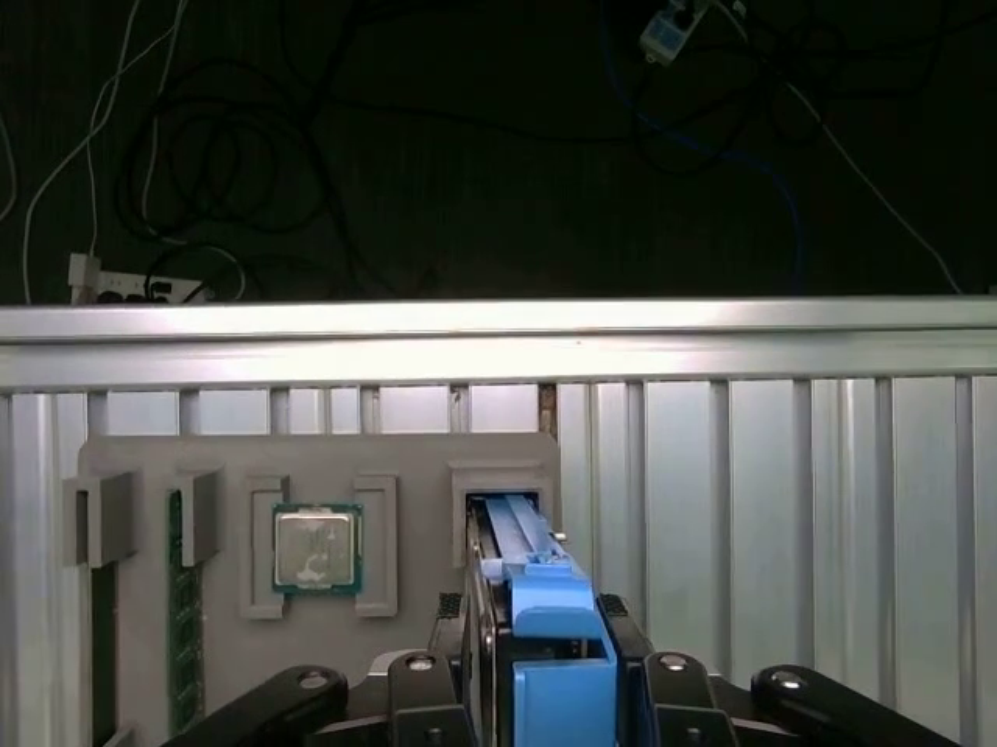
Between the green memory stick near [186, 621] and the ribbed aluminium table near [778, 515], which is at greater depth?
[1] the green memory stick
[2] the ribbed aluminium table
[2]
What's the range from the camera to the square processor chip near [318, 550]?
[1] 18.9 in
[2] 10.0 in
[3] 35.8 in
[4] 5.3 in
[2]
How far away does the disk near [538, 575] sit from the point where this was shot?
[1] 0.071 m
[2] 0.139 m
[2]
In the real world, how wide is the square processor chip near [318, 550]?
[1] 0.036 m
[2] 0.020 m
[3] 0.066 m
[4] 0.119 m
[1]
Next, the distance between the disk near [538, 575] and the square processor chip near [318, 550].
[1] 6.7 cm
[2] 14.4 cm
[2]
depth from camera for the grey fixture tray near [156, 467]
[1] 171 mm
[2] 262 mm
[2]
